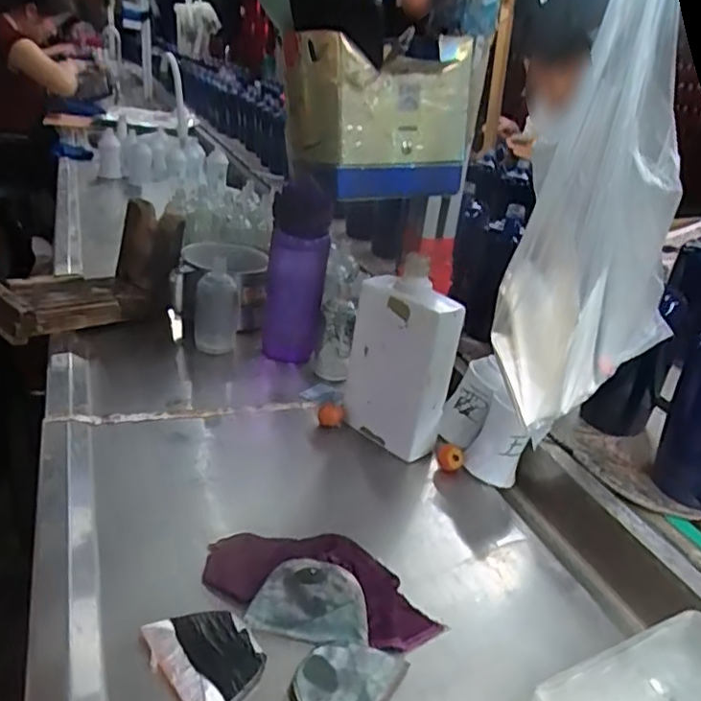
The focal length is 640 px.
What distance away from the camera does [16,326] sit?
762 millimetres

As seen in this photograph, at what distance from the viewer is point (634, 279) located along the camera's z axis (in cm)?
49.9

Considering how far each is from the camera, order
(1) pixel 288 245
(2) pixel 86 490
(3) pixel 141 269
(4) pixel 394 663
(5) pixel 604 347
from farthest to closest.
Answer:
(3) pixel 141 269 → (1) pixel 288 245 → (2) pixel 86 490 → (5) pixel 604 347 → (4) pixel 394 663

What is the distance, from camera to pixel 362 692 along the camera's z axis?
1.351ft

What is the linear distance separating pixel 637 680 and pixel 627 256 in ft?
0.956

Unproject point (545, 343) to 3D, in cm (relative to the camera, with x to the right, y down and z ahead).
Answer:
(14.4, -0.5, 47.1)

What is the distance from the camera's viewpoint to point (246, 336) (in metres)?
0.886

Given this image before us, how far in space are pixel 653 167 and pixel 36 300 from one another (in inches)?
28.81

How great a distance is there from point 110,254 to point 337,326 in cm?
57.9

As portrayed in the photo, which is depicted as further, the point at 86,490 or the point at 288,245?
the point at 288,245

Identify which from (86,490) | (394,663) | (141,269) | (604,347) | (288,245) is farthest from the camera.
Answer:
(141,269)

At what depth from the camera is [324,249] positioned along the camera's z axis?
796mm

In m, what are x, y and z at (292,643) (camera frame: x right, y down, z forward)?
(-0.040, 0.202, 0.441)

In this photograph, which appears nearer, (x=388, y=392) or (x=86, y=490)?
(x=86, y=490)

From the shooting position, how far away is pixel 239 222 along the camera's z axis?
1.082m

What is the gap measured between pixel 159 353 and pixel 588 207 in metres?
0.593

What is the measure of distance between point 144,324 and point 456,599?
58.2 cm

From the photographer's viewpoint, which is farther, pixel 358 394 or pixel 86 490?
pixel 358 394

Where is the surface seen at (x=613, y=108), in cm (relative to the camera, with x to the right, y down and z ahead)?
(17.6, -16.2, 42.4)

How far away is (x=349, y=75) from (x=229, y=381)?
40.8cm

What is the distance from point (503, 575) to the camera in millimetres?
541

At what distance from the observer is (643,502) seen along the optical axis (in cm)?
62.0

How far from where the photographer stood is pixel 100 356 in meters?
0.834
